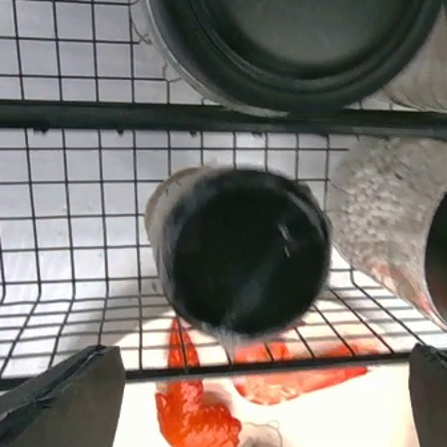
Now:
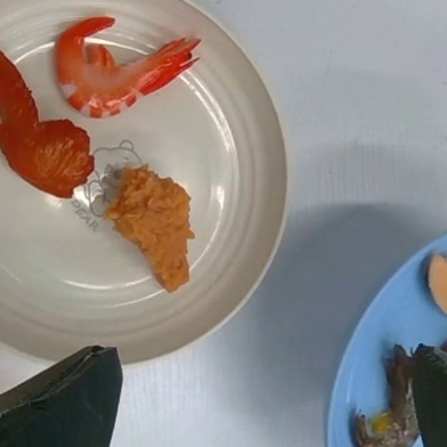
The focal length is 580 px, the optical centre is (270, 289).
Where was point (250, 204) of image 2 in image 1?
out of view
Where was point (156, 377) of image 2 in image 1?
out of view
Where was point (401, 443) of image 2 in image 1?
out of view
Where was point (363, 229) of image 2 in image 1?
out of view
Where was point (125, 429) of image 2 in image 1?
out of view
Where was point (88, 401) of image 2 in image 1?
on the gripper
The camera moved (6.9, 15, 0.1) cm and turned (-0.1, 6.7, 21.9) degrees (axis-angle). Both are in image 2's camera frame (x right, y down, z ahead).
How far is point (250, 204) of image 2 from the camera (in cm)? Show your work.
Same point in image 1: out of view, so can't triangulate
Depth by eye: about 33.8 cm
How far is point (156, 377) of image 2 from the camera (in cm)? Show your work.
Same point in image 1: out of view, so can't triangulate
Depth by eye: about 34.3 cm
